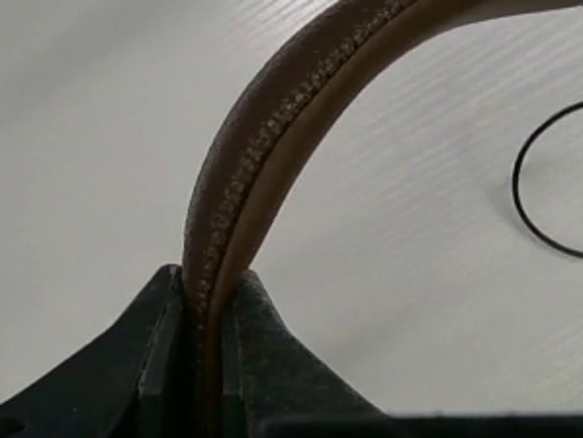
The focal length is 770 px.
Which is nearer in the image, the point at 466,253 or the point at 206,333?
the point at 206,333

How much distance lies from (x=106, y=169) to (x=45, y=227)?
0.042 metres

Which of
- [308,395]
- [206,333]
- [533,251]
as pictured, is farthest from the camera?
[533,251]

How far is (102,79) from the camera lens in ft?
1.192

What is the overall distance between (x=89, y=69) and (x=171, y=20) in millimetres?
46

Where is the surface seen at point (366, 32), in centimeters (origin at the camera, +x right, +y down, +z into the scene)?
(1.2, -3.0, 12.4)

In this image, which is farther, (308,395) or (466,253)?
(466,253)

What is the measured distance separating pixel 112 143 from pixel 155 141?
2.1 cm

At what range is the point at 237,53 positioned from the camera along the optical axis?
359 mm

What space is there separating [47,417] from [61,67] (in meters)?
0.317

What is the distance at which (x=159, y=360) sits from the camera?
0.095 meters

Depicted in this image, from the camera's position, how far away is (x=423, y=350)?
357 millimetres

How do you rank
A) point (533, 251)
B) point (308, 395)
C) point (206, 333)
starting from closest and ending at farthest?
point (308, 395), point (206, 333), point (533, 251)

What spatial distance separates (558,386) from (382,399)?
79 mm

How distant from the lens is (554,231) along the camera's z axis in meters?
0.353

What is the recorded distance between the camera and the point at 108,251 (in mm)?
364

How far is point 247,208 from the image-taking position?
0.400 ft

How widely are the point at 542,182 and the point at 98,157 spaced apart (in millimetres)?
207

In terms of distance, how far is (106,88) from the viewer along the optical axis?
363 mm

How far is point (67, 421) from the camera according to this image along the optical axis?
0.074m

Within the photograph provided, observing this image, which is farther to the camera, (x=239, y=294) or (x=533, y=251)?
(x=533, y=251)

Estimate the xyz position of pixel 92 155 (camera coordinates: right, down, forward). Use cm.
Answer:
(-9.6, -3.1, 36.4)

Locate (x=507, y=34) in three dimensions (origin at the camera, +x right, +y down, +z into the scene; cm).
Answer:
(9.8, -8.4, 35.2)
